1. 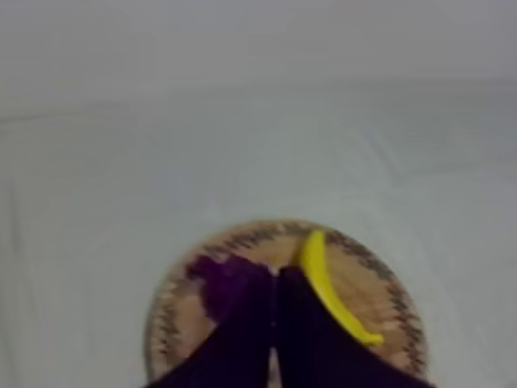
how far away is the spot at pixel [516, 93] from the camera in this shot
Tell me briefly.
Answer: About 103.4 centimetres.
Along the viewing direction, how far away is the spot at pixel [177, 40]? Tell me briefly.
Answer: About 61.9 centimetres.
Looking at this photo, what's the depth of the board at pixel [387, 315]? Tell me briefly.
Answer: Roughly 59.3 centimetres from the viewpoint.
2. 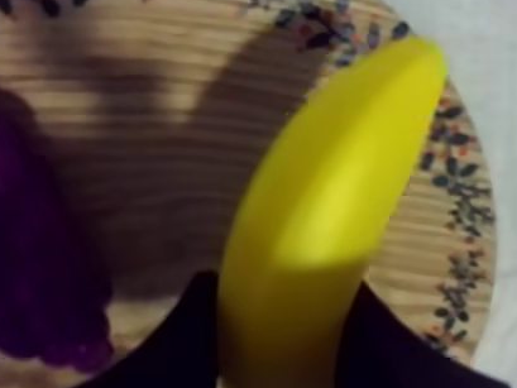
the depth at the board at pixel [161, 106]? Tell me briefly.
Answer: About 16.8 centimetres.
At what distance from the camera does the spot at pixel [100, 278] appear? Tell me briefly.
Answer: It's about 16.2 centimetres away.
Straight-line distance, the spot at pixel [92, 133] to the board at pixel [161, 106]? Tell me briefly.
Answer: 2.6 centimetres or so.
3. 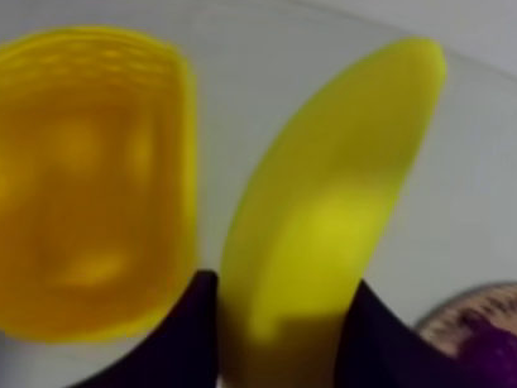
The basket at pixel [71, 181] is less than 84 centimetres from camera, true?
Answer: yep
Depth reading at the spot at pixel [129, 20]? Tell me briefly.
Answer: It's roughly 47.7 centimetres from the lens.
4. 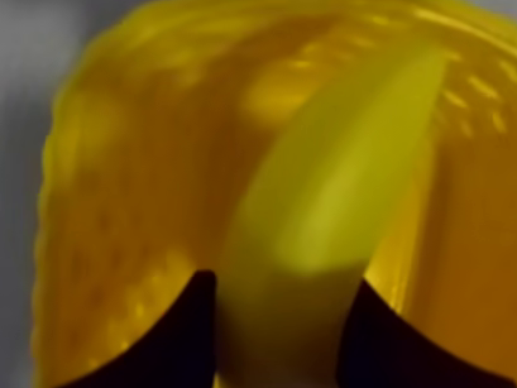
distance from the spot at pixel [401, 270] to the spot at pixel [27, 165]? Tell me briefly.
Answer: The distance is about 20.3 centimetres.
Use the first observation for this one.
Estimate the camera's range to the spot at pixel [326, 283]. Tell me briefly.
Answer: Estimated at 57.8 centimetres.
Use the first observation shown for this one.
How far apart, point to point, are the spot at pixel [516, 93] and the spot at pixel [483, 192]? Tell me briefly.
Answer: Close to 41.0 centimetres.
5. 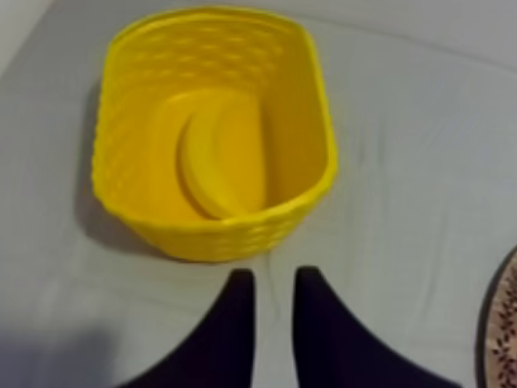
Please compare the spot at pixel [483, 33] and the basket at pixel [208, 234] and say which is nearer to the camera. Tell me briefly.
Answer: It looks like the basket at pixel [208, 234] is nearer.
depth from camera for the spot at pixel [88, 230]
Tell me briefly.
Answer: Its depth is about 46.8 centimetres.
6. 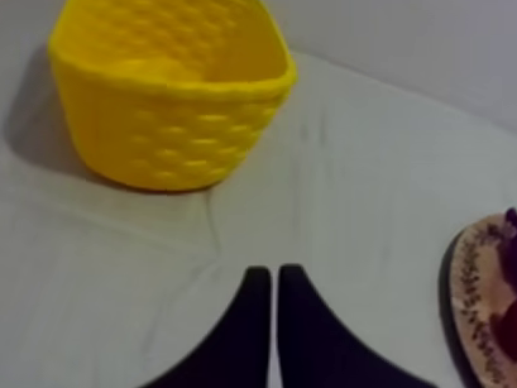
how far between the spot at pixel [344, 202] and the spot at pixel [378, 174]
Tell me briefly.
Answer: They're about 7.7 centimetres apart.
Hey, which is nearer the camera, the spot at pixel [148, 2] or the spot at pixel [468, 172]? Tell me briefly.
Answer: That's the spot at pixel [148, 2].
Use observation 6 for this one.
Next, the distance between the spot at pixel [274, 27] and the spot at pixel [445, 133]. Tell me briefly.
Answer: Estimated: 32.3 centimetres.
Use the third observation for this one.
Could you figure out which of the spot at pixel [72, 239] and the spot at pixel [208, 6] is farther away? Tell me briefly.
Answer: It would be the spot at pixel [208, 6].
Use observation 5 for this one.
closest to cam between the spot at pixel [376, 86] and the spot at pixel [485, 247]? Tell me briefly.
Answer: Should be the spot at pixel [485, 247].
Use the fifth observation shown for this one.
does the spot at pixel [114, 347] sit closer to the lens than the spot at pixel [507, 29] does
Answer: yep
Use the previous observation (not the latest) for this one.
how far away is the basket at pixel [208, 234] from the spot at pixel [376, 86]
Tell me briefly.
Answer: Roughly 32.5 centimetres.
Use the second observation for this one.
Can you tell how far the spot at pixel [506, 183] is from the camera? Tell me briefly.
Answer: Its depth is about 22.1 centimetres.
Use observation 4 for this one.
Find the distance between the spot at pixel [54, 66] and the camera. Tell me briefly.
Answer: I'd say 24.4 centimetres.
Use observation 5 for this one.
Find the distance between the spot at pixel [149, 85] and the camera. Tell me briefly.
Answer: About 50.2 centimetres.
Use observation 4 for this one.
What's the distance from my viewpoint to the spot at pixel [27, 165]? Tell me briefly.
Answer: Around 24.8 centimetres.
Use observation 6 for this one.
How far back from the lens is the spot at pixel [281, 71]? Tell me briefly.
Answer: The depth is 39.6 centimetres.
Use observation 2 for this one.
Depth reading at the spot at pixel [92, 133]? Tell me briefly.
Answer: Roughly 16.4 centimetres from the viewpoint.
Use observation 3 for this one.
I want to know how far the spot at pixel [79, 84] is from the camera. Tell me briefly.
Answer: The spot at pixel [79, 84] sits about 42.1 centimetres away.
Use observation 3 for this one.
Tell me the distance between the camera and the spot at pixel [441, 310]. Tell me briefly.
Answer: The spot at pixel [441, 310] sits about 44.2 centimetres away.
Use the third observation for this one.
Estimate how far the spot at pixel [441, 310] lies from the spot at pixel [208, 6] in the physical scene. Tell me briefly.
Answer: roughly 39.1 centimetres
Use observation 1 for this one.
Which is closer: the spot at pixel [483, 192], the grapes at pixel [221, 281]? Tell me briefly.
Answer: The grapes at pixel [221, 281] are closest.
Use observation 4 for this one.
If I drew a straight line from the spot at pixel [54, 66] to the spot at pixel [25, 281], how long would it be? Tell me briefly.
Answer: Estimated: 12.0 centimetres.
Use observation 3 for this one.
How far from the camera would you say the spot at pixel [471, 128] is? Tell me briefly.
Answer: Close to 49.1 centimetres.
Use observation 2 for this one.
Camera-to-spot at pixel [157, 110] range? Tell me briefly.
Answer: Around 16.8 centimetres.
